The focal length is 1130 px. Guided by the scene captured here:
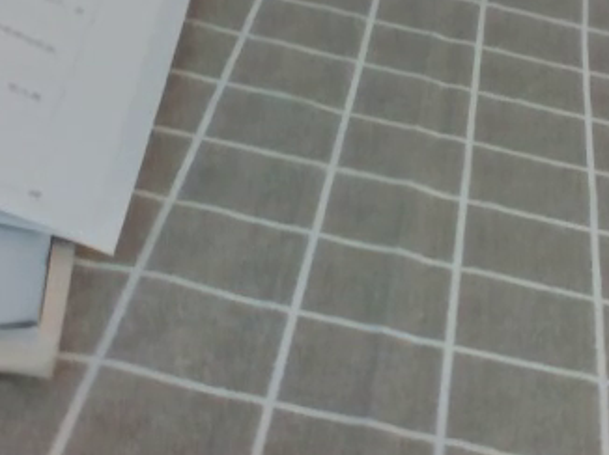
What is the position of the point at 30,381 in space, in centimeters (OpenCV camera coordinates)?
(-7.2, 4.1, 30.4)

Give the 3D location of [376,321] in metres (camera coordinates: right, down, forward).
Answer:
(0.022, 0.029, 0.345)

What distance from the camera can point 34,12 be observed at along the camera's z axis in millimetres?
407

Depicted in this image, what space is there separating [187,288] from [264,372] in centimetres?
3.9

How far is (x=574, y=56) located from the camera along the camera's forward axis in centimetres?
50.2

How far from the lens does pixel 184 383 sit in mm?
312

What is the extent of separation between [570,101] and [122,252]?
0.21m

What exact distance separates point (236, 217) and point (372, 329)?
63 millimetres

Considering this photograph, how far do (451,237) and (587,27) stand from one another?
0.625 feet

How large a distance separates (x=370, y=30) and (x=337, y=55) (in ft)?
0.09

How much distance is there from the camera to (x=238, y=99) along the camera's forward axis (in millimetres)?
428

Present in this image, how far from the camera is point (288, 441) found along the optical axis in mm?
302

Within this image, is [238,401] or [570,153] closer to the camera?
[238,401]

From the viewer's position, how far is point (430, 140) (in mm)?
428

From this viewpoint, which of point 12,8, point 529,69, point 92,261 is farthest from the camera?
point 529,69

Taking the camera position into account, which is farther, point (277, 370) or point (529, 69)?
point (529, 69)

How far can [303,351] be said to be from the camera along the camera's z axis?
1.081ft

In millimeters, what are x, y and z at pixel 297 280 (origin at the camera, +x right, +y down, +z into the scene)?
(-2, 17, 353)

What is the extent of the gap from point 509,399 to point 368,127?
0.452 feet

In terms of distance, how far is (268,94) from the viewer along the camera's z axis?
43.3 cm

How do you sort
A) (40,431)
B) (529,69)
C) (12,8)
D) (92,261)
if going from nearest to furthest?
(40,431) → (92,261) → (12,8) → (529,69)

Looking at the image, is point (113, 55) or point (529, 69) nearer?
point (113, 55)

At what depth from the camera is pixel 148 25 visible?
433mm
